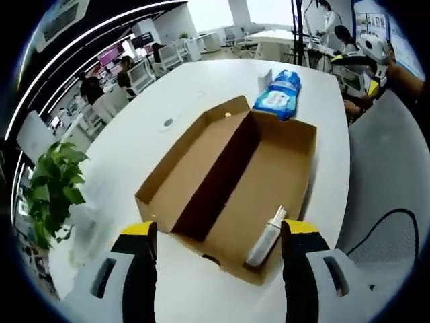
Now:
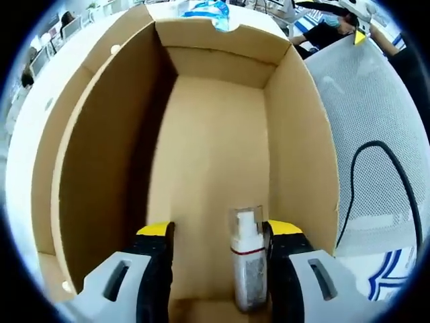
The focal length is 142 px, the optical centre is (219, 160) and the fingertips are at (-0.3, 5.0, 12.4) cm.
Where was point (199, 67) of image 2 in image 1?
[272, 135]
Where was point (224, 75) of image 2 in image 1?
[285, 143]
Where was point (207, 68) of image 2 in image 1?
[277, 137]
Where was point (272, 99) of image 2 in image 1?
[307, 162]
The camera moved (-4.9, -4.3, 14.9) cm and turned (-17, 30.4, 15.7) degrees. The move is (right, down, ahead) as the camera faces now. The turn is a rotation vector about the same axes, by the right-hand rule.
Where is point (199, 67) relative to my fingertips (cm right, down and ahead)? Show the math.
Match in image 1: (272, 135)
Lens distortion: too large to triangulate
Depth ≈ 15.3 cm
Right of the camera ≈ -2.7 cm
Down from the camera ≈ -11.9 cm
Offset = (right, down, depth) - fingertips = (-2.7, -11.9, 15.3) - (-0.3, 5.0, 12.4) = (-2.4, -16.9, 2.9) cm
Would the fingertips close on that exact spot? no
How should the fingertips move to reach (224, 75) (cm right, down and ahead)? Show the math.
Match in image 1: (285, 143)
Lens distortion: too large to triangulate
Depth ≈ 16.6 cm
Right of the camera ≈ 0.5 cm
Down from the camera ≈ -11.3 cm
Offset = (right, down, depth) - fingertips = (0.5, -11.3, 16.6) - (-0.3, 5.0, 12.4) = (0.8, -16.3, 4.2) cm
Would the fingertips close on that exact spot? no
